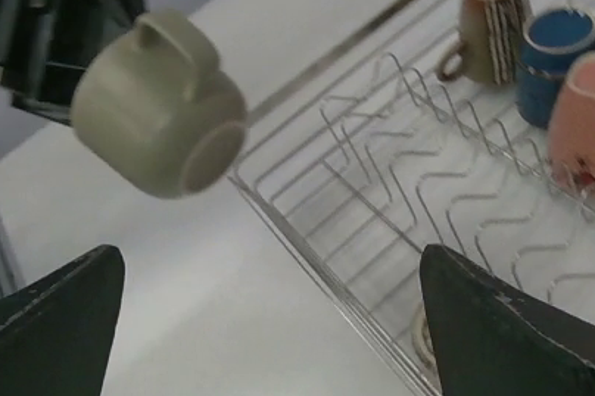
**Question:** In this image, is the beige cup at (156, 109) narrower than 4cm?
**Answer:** nope

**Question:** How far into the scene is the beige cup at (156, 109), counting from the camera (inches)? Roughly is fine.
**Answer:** 9

